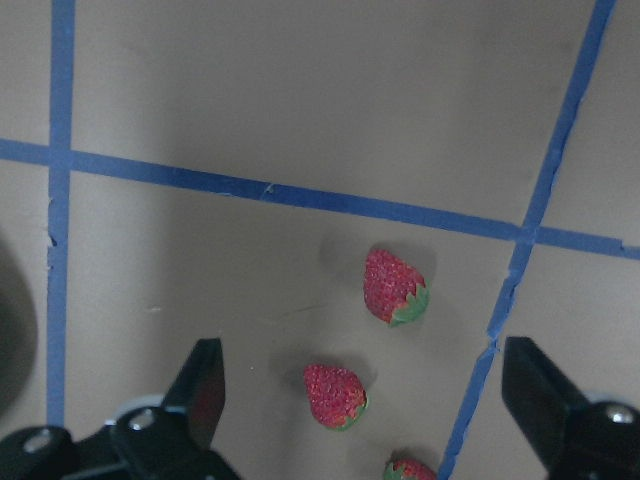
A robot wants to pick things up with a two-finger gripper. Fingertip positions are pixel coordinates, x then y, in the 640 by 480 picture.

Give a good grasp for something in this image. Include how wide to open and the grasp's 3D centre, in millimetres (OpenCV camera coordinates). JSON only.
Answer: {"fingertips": [[343, 303], [436, 262]], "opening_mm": 53, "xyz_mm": [32, 23, 243]}

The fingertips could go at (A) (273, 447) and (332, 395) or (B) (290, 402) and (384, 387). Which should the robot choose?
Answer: B

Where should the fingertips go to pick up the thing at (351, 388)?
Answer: [[304, 415], [366, 361]]

